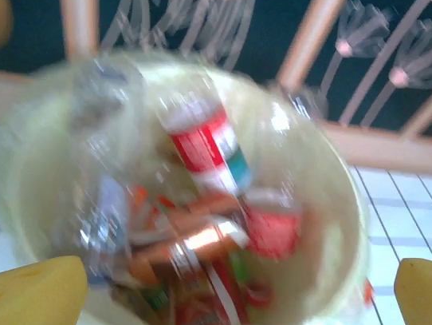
Relative to the end effector, the red-labelled bottle at (x=211, y=146) falls on the left.
In the pointing direction, the distance still to close between the jaws and the red-labelled bottle at (x=211, y=146) is 20.8 cm.
